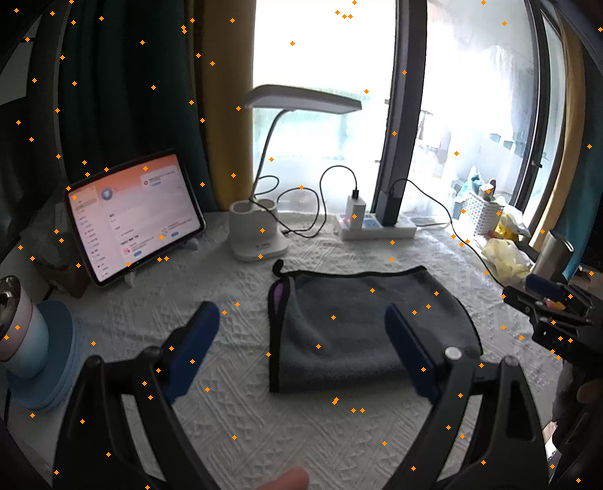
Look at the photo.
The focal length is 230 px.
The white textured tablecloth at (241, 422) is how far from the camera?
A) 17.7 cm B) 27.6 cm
A

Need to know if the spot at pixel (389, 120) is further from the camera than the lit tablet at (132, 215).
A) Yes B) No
A

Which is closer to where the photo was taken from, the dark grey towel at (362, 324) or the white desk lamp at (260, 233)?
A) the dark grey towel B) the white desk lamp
A

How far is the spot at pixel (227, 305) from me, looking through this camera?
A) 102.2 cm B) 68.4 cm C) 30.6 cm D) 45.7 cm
C

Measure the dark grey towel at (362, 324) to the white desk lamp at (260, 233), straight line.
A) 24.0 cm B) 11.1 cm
A

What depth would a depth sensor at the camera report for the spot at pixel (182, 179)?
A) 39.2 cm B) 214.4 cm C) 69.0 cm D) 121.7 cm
A

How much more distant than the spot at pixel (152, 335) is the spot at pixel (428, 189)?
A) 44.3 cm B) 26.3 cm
A

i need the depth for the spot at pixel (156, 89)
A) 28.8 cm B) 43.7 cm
A

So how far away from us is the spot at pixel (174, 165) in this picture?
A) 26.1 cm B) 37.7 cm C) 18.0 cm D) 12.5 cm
B

